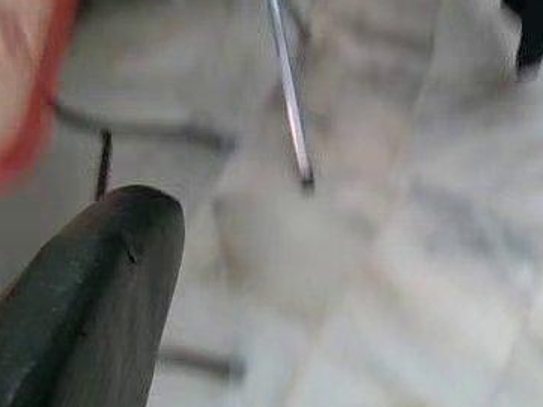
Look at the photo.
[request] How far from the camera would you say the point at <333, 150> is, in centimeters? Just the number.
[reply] 111.8
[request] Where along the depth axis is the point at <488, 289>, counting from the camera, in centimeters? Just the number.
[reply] 89.2
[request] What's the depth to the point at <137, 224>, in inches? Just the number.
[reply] 3.3
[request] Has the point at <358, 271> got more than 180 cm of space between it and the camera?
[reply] nope
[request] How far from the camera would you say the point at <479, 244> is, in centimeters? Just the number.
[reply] 93.7
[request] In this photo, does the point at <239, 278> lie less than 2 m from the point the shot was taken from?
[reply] yep
